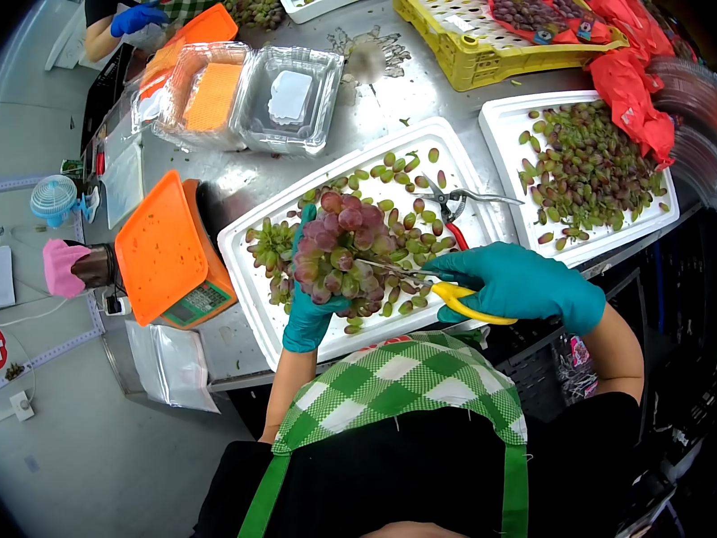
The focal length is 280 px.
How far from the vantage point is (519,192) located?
37.2cm

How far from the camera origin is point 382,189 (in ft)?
1.457

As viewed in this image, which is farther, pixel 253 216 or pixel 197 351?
pixel 197 351

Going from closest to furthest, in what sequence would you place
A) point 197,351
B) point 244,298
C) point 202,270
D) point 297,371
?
point 297,371
point 202,270
point 244,298
point 197,351

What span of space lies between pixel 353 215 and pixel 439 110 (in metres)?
0.363

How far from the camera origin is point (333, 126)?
45.9 cm

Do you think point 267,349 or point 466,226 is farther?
point 267,349

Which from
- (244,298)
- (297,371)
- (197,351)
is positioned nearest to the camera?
(297,371)

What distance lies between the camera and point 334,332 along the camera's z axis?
1.601 feet

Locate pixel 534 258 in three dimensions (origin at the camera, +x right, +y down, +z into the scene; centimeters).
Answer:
(13.8, -0.9, 18.4)

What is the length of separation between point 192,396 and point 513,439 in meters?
0.790

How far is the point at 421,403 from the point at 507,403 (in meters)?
0.081

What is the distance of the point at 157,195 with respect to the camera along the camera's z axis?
43.2 cm

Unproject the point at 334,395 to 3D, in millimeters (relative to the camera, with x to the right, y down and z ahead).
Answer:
(-19, 103, 208)

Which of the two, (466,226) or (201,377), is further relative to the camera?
(201,377)

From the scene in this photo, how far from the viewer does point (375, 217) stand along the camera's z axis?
0.748 feet

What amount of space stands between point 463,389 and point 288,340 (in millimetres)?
233

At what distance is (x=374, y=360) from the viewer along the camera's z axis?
0.237 metres

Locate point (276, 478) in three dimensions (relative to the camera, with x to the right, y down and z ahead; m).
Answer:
(-0.061, 0.155, 0.154)

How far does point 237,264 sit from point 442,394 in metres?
0.453

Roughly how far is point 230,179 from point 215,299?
256 millimetres

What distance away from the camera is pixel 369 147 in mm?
406

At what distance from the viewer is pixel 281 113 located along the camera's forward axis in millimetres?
385
